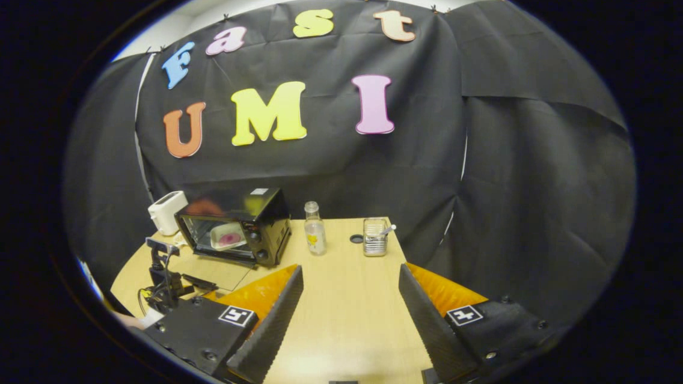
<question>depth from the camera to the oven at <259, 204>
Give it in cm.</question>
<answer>53.1</answer>
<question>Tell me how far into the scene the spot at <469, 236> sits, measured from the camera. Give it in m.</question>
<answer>0.735</answer>
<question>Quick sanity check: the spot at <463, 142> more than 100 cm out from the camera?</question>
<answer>No</answer>
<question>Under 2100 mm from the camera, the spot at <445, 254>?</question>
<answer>Yes</answer>
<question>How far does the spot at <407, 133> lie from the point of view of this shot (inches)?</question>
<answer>29.9</answer>
